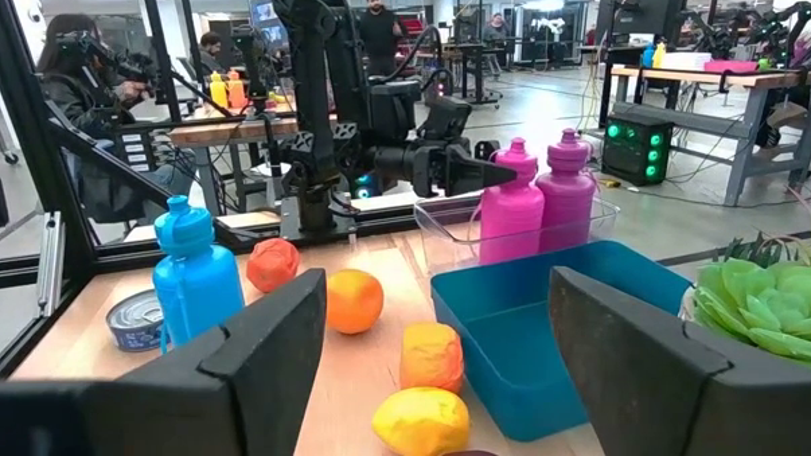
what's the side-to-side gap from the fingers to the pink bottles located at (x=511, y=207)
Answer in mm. right: 118
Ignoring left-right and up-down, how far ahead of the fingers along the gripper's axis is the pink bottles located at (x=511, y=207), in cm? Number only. 38.6
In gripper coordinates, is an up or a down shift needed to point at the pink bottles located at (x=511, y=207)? down
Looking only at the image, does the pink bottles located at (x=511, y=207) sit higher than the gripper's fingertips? yes
